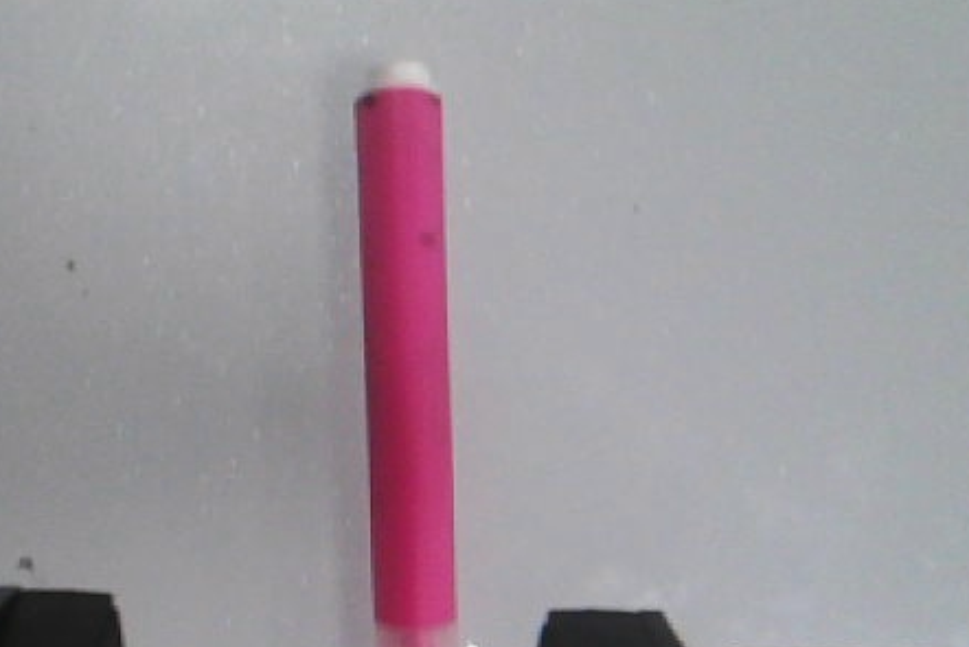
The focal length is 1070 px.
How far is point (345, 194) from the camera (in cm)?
20.3
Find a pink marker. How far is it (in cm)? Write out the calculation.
Location: (402, 115)
Endpoints: (368, 456), (449, 454)
Span in pixels = √((449 − 368)² + (456 − 454)²) = 81 px
Physical span ≈ 1.5 cm
Distance from the camera = focal length × physical span / span in pixels = 1070 × 1.5 / 81 = 19.8 cm
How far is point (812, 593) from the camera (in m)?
0.202
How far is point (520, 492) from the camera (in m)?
0.203
